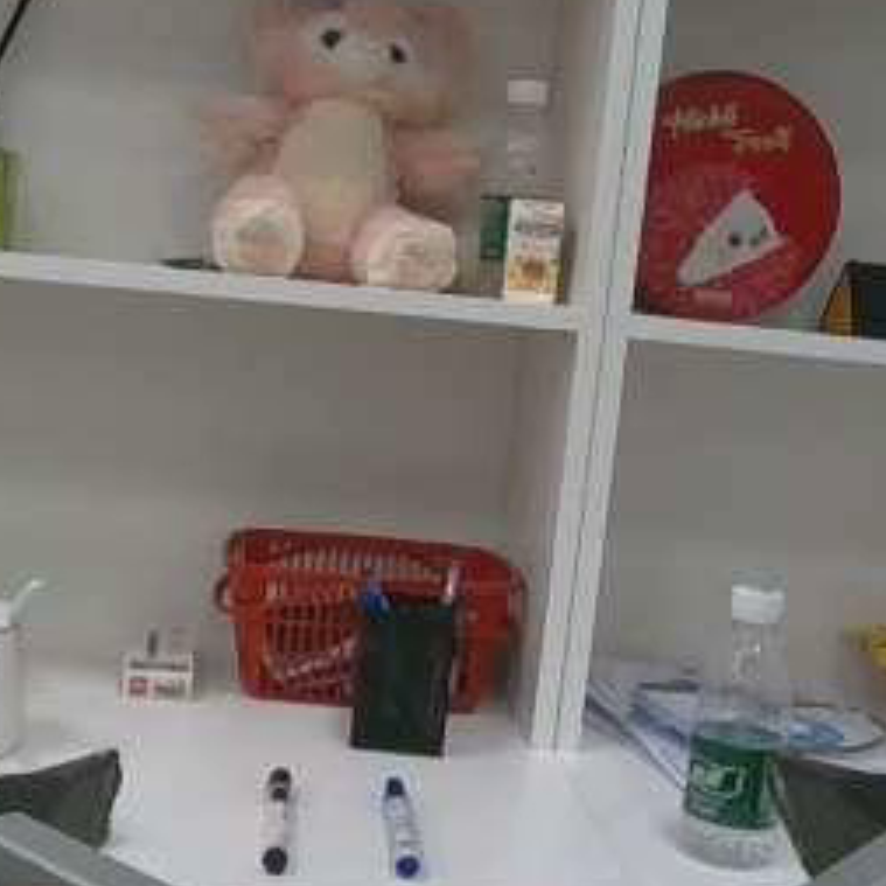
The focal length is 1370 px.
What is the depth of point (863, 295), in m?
1.196
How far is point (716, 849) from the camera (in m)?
0.886
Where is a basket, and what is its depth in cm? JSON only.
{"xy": [292, 586], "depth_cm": 110.7}
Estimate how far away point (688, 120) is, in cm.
118.6
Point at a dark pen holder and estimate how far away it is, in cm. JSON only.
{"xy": [407, 646], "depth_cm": 102.5}
